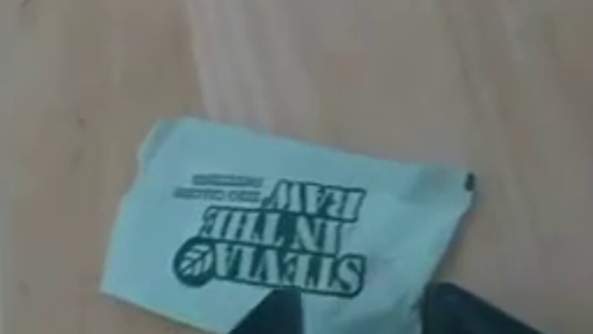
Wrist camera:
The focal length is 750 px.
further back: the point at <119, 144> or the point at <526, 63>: the point at <119, 144>
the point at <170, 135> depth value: 0.128 meters
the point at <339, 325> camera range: 0.106 meters
